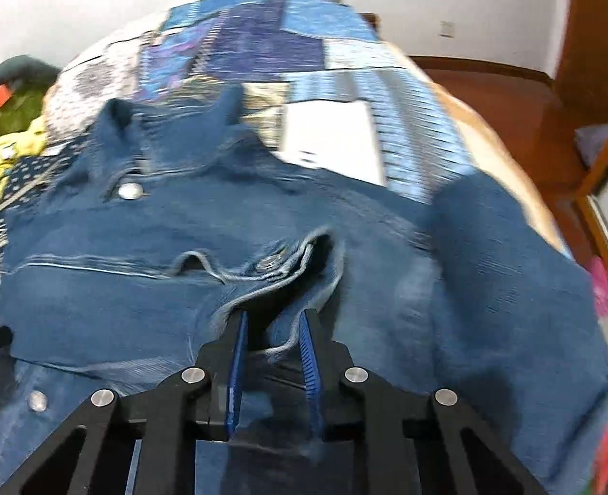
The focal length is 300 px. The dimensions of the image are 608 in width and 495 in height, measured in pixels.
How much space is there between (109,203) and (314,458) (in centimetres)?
27.0

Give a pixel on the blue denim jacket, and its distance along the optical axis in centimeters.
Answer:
[230, 227], 22.0 centimeters

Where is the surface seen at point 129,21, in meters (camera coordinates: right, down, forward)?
(-0.814, -1.128, 0.947)

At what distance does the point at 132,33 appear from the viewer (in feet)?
1.578

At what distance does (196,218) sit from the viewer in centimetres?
22.4

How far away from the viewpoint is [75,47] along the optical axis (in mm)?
946

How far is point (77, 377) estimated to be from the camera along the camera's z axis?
14.3 cm

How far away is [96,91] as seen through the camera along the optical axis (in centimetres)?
44.6

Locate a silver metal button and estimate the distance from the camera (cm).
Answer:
(130, 190), 24.0 cm

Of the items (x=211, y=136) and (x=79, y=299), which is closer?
(x=79, y=299)

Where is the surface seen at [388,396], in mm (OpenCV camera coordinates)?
(22, 37, 66)

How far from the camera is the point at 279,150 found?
0.278m

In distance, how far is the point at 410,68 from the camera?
0.428m

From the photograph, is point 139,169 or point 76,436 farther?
point 139,169

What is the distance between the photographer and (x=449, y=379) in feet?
0.422

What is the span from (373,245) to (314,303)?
66 millimetres

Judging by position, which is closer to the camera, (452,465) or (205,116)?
(452,465)

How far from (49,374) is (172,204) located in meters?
0.175

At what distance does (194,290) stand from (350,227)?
0.117 m
